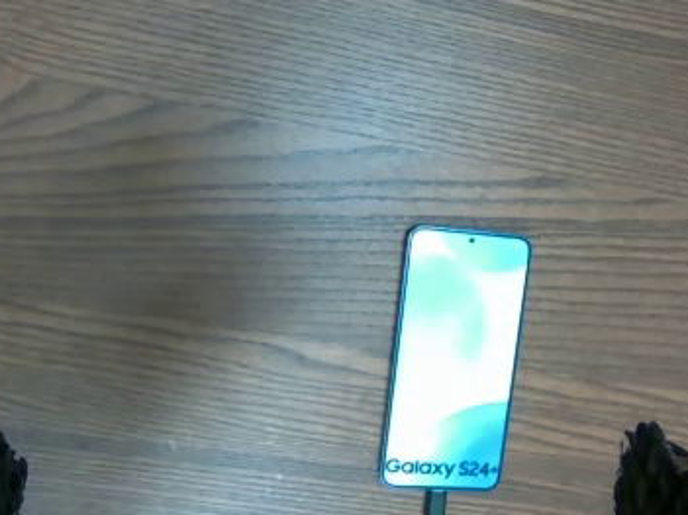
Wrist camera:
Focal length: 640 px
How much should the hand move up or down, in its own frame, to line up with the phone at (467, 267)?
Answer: Down 10.5 centimetres.
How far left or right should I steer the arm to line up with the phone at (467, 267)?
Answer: Right 8.2 centimetres.
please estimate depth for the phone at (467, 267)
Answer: 37.3 centimetres.
